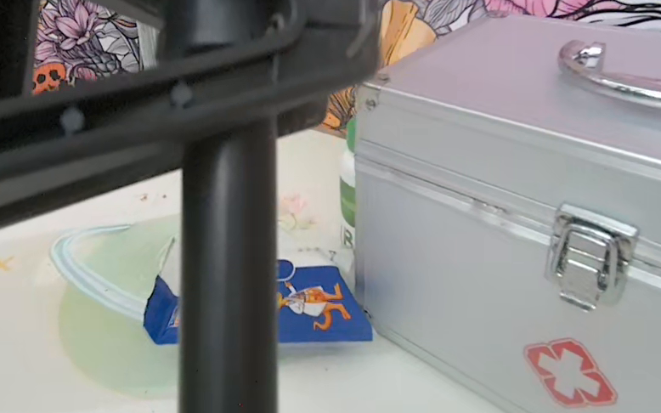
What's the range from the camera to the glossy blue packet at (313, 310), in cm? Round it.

37 centimeters

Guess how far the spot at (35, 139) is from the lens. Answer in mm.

70 millimeters

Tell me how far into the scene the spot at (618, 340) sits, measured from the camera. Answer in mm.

284 millimeters

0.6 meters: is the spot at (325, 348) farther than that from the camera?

no

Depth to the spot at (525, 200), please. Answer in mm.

282 millimeters

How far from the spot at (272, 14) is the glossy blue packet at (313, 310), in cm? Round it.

29 centimeters

